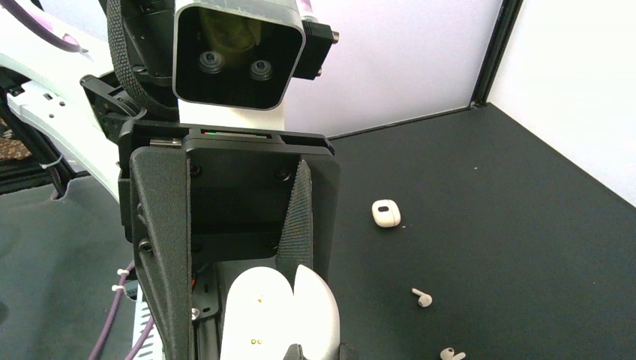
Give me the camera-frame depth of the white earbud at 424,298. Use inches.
About 18.0 in.
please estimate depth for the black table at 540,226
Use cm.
Roughly 55.0 cm.
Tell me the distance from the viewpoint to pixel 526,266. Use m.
0.496 m.
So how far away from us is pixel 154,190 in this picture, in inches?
It's 4.8 in away.
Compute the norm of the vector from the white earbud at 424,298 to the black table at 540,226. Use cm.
Straight line: 26.4 cm.
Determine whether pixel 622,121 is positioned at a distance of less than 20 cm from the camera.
Nope
